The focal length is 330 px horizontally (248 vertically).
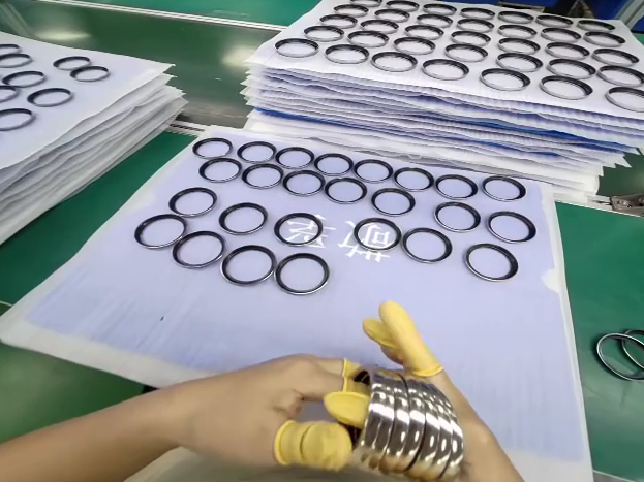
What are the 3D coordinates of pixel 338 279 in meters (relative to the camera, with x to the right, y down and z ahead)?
(0.019, 0.049, 0.360)

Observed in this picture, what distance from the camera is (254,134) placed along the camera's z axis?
466mm

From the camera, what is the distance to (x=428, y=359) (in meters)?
0.220

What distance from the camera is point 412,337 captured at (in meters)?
0.221

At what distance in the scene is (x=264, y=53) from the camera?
0.345 m

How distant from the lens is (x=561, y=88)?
303 mm

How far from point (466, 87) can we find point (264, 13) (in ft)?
3.613

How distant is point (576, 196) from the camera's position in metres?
0.446

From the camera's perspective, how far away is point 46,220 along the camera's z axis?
20.69 inches

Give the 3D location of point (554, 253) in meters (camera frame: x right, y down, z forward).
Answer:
(0.265, 0.017, 0.366)

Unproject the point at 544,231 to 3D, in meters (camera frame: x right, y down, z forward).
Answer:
(0.267, -0.016, 0.379)

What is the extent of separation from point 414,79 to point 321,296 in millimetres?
328

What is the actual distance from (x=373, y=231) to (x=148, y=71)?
521 millimetres

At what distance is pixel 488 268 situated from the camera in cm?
35.9

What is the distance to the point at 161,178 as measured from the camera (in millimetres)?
438

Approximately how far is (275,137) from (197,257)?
248 mm
